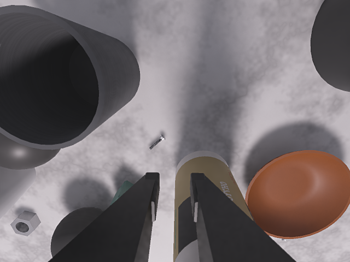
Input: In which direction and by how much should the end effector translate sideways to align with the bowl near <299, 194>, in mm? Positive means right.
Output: +148
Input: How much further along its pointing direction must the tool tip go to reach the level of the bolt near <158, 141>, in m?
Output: 0.092
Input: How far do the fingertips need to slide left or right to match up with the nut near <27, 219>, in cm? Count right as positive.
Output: -18.3
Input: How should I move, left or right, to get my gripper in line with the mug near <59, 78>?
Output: left
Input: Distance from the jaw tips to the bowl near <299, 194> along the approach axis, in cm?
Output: 9.1
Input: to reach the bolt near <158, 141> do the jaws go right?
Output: No
